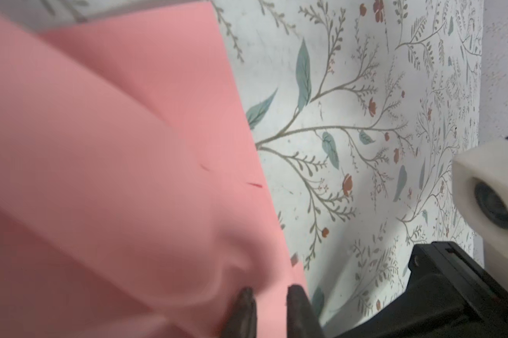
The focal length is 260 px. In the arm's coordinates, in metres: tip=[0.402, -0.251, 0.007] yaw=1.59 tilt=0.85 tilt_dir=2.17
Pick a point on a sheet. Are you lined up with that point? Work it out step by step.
Sheet: at (348, 6)
Going straight down, the gripper lands at: (255, 291)
Gap right in the image: about 0.066 m
Gap up in the image: about 0.124 m
Image right, in the arm's axes = (cos(yaw), sin(yaw)) = (cos(1.59), sin(1.59)) = (-0.019, 1.000)
Image up, in the arm's axes = (-sin(yaw), cos(yaw)) = (-1.000, -0.019)
Move = gap right * image right + gap up * image up = 0.066 * (-0.019, 1.000) + 0.124 * (-1.000, -0.019) = (-0.125, 0.064) m
New position = tip + move = (0.402, -0.251) + (-0.125, 0.064) = (0.277, -0.187) m
Distance to move = sqrt((-0.125)^2 + 0.064^2) = 0.140 m
Lined up (within 0.02 m)? 0.140 >= 0.02, so no
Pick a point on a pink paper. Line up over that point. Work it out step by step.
Pink paper: at (108, 205)
Going straight down, the gripper lands at: (255, 291)
Gap right in the image: about -0.049 m
Gap up in the image: about 0.040 m
Image right, in the arm's axes = (cos(yaw), sin(yaw)) = (cos(1.59), sin(1.59)) = (-0.019, 1.000)
Image up, in the arm's axes = (-sin(yaw), cos(yaw)) = (-1.000, -0.019)
Move = gap right * image right + gap up * image up = -0.049 * (-0.019, 1.000) + 0.040 * (-1.000, -0.019) = (-0.039, -0.050) m
New position = tip + move = (0.402, -0.251) + (-0.039, -0.050) = (0.363, -0.301) m
Distance to move = sqrt((-0.039)^2 + (-0.050)^2) = 0.063 m
Already lined up (within 0.02 m)? 0.063 >= 0.02, so no
